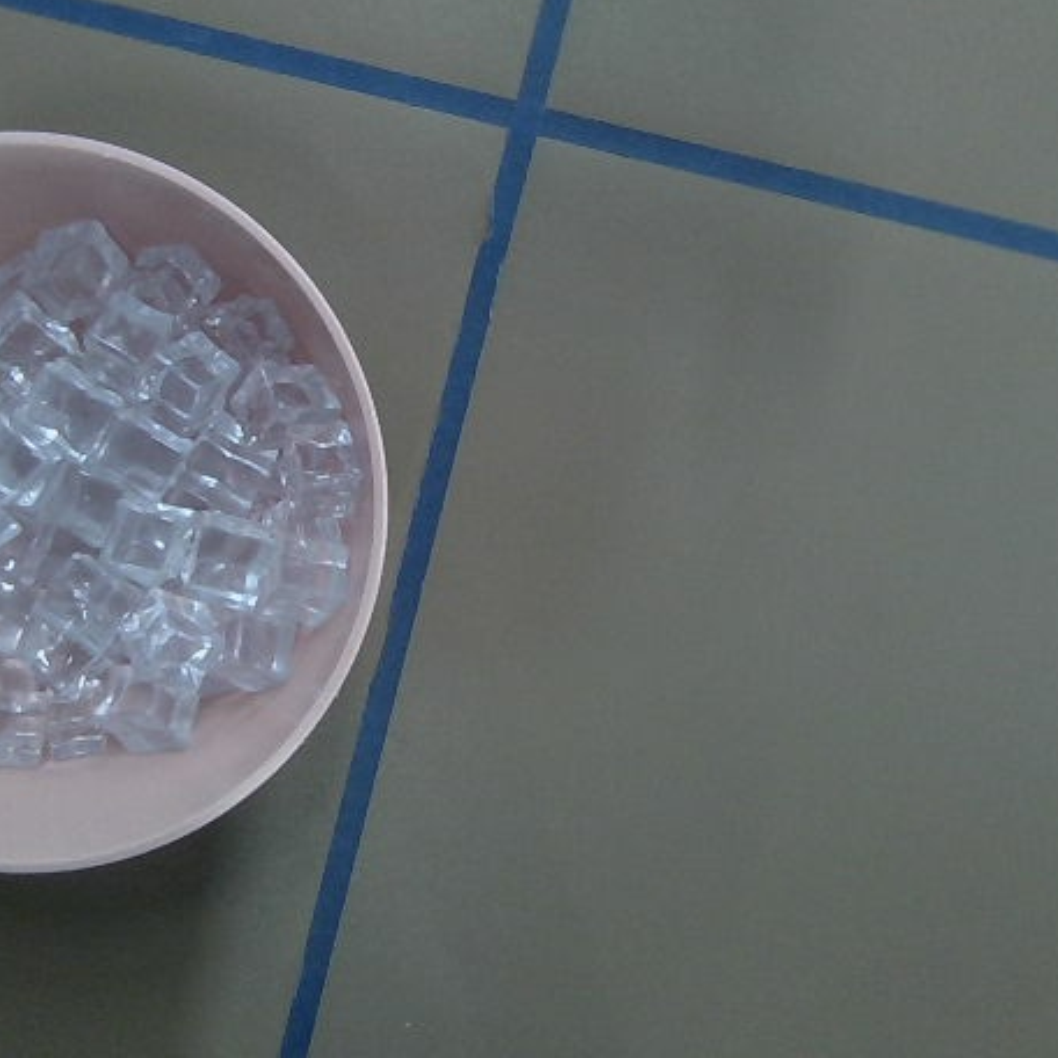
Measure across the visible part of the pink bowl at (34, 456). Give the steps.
Real span ~ 20.1 cm
Endpoints: (34, 133), (34, 871)
Span in pixels = 871 - 133 = 738 px
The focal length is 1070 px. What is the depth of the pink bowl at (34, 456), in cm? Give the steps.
Distance from the camera = focal length * real span / span in pixels = 1070 * 20.1 / 738 = 29.1 cm
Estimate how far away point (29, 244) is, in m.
0.34
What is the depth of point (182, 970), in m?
0.39
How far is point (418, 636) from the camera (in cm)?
38.8
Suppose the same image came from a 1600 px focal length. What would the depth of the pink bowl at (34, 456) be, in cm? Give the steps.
Distance from the camera = focal length * real span / span in pixels = 1600 * 20.1 / 738 = 43.6 cm
